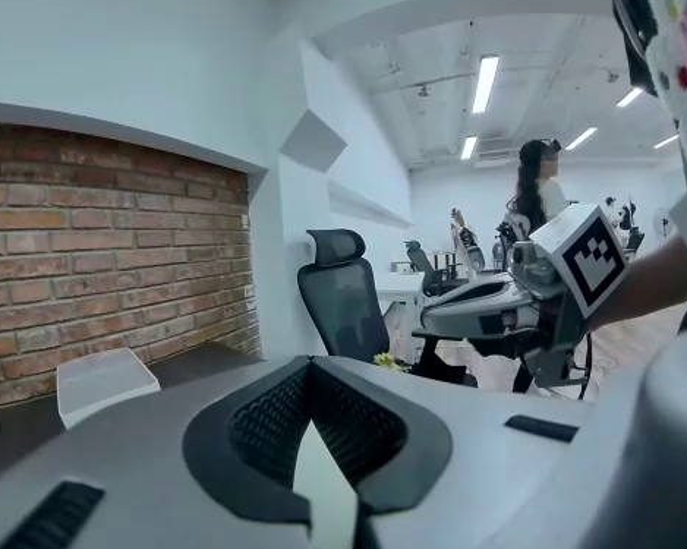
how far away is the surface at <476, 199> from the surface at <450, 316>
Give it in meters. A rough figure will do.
5.68
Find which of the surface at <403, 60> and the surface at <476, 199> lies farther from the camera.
surface at <476, 199>
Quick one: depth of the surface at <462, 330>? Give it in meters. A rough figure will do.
0.20
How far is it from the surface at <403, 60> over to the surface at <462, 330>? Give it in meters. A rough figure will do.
3.16
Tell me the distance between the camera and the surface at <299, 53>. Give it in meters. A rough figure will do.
0.67
